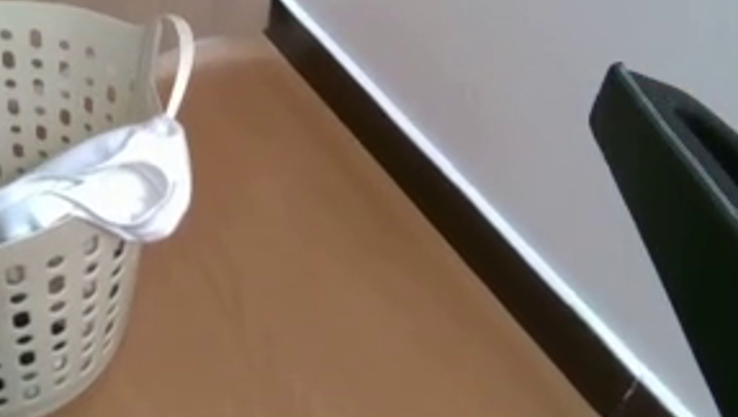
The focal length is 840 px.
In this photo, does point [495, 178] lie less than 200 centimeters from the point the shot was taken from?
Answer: yep
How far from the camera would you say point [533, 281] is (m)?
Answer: ~1.031 meters
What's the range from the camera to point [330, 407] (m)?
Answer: ~0.950 meters
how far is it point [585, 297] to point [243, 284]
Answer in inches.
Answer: ~15.5 inches
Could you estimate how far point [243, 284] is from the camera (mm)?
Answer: ~1040 millimeters
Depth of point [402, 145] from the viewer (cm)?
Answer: ~115.8 centimeters
